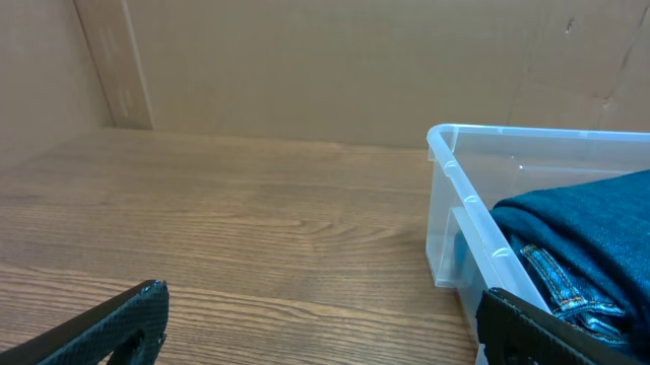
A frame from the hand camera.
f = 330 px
How much farther forward along the gripper's pointing direction is the blue cloth at (x=574, y=227) than the fingertips in centimeters? Tell me briefly.
=> Approx. 10 cm.
left or right to line up w/ the blue cloth at (x=574, y=227)? Tell me briefly.
=> Right.
